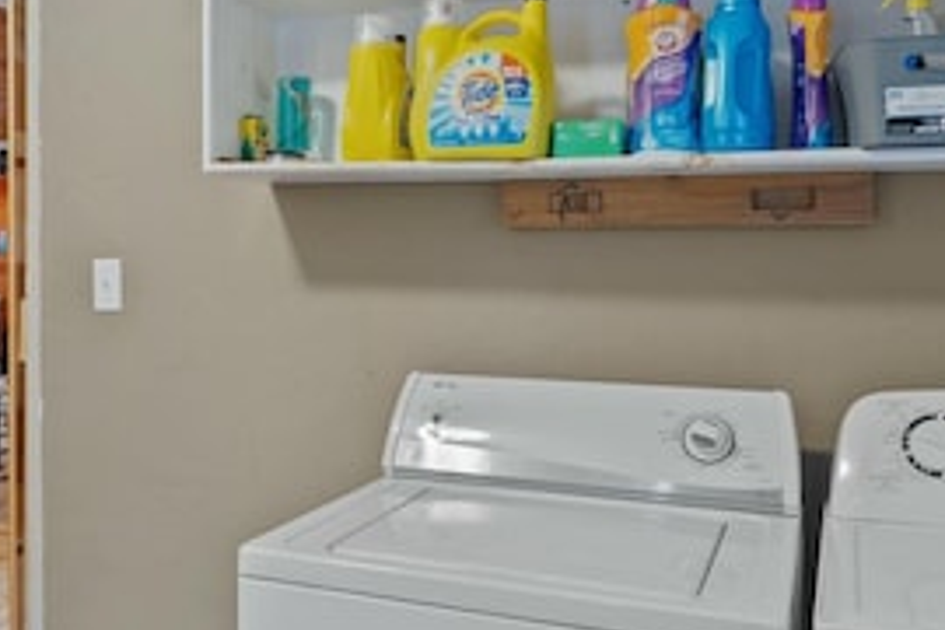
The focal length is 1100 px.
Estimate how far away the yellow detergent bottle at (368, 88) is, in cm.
179.1
